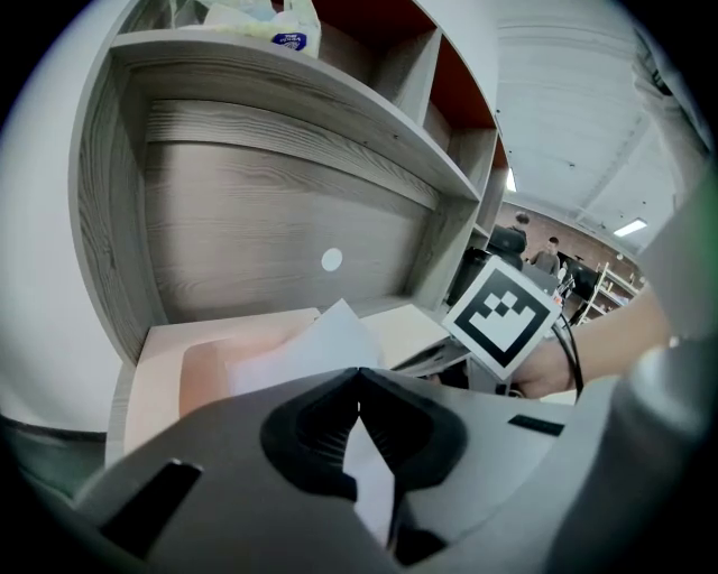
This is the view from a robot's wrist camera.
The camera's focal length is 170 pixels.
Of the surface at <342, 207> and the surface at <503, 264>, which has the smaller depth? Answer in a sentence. Looking at the surface at <342, 207> and the surface at <503, 264>, what sits nearer the lens is the surface at <503, 264>.
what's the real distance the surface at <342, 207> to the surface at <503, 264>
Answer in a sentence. The straight-line distance between the surface at <342, 207> and the surface at <503, 264> is 0.266 m.
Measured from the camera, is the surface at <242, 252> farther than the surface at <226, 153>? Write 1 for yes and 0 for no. 1
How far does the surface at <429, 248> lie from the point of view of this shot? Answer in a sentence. The estimated depth of the surface at <429, 248> from the camera is 0.476 m.
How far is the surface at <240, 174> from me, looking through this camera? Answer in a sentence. Relative to the camera, the surface at <240, 174> sits at a depth of 0.173 m.
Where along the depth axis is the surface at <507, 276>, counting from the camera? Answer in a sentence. The distance between the camera and the surface at <507, 276> comes out to 0.099 m.
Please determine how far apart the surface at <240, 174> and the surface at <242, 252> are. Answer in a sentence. In the real scene, the surface at <240, 174> and the surface at <242, 252> are separated by 0.113 m, point to point.
